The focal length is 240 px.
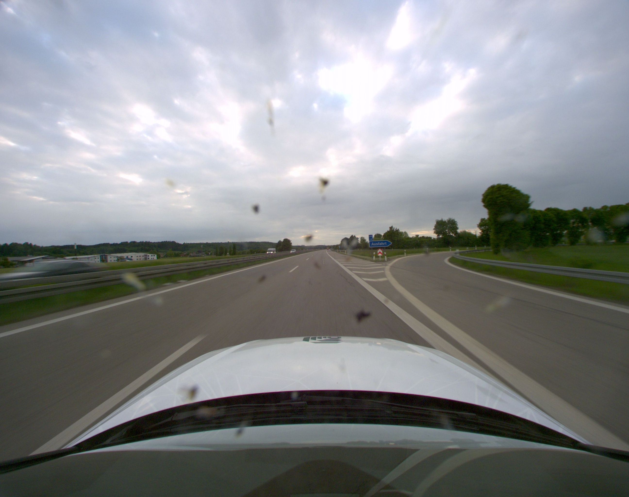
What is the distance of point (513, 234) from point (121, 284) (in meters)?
55.7

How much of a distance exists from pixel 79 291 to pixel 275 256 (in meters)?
32.0

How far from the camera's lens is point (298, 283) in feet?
33.8

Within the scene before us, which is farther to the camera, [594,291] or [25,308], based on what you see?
[594,291]

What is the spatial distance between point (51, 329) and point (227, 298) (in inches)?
143

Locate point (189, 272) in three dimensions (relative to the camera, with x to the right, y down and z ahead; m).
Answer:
(-7.71, 1.49, 14.06)

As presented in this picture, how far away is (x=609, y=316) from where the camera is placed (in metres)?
4.91

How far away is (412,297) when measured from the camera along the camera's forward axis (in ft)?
23.1

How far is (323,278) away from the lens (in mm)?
12120

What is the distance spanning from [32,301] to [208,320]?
532 centimetres

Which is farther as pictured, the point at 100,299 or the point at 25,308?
the point at 100,299

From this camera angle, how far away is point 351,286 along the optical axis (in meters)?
9.44

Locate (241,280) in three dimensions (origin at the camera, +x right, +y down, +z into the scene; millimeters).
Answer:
(-3900, 1658, 11808)

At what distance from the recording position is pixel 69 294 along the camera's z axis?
23.6ft

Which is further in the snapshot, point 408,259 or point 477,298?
point 408,259

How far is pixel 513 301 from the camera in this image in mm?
6282

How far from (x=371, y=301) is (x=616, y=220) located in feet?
306

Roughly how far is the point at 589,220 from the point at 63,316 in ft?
294

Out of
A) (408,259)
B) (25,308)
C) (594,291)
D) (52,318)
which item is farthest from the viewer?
(408,259)

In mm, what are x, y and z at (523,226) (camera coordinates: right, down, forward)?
(37342, -3763, 42906)

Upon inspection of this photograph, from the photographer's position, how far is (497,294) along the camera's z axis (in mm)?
7189

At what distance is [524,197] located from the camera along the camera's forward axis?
32777mm

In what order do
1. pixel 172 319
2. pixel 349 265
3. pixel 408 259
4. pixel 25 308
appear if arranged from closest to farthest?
pixel 172 319
pixel 25 308
pixel 349 265
pixel 408 259
